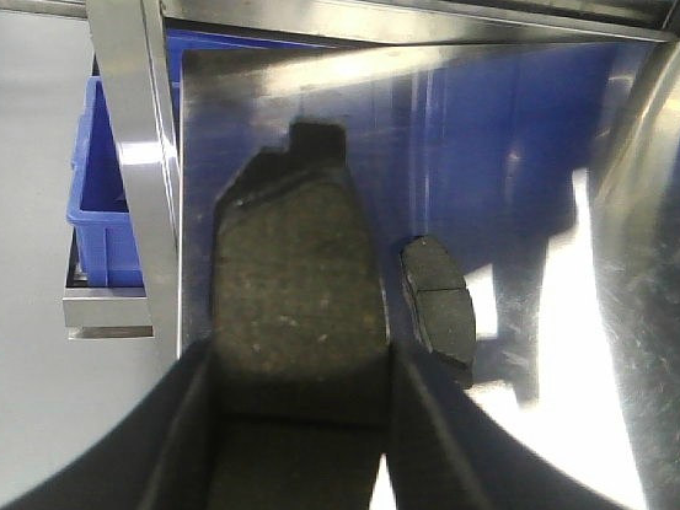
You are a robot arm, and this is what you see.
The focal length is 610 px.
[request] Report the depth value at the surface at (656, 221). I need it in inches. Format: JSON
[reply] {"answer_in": 18.6}
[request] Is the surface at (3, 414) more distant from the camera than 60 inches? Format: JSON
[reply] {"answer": false}
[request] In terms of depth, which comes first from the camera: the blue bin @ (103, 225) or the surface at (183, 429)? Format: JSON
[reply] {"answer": "surface at (183, 429)"}
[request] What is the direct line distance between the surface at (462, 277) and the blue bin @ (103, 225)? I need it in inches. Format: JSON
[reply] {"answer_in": 23.1}
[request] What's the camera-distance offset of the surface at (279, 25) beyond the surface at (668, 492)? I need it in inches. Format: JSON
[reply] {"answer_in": 9.6}
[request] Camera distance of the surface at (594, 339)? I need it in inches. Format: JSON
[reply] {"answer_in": 15.4}
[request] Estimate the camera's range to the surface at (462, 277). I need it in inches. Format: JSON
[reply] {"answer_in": 15.7}
